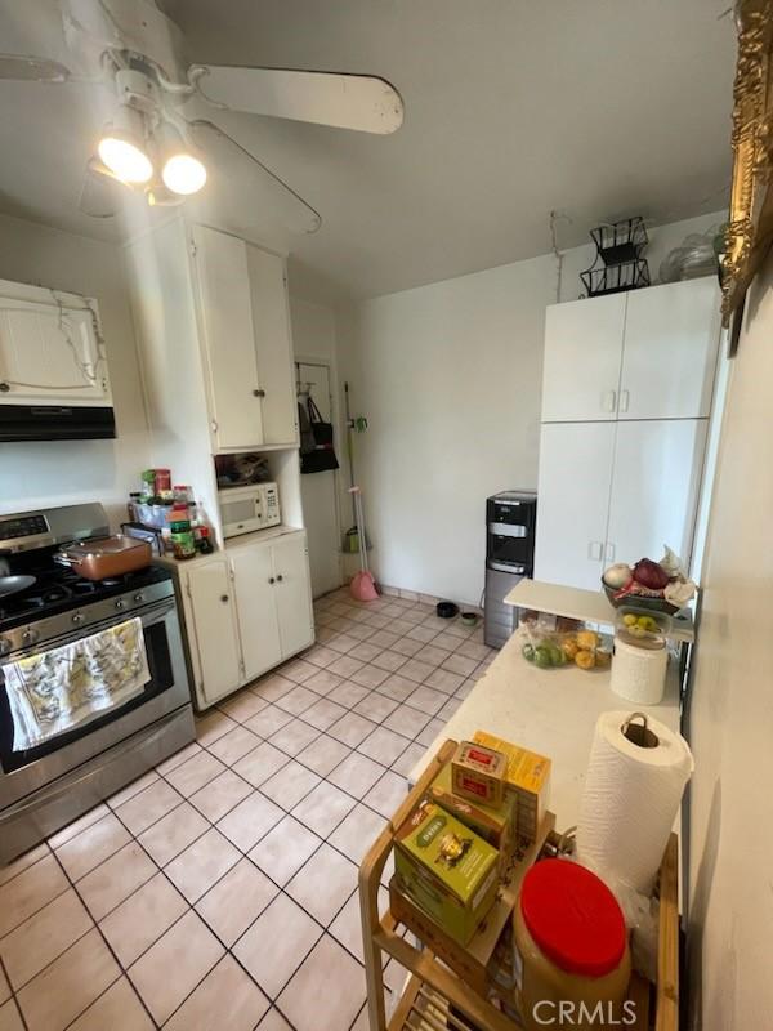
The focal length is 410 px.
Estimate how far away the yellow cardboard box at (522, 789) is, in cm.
69.7
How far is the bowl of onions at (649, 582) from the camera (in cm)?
123.0
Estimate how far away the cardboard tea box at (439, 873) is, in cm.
58.3
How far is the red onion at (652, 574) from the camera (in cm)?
123.4
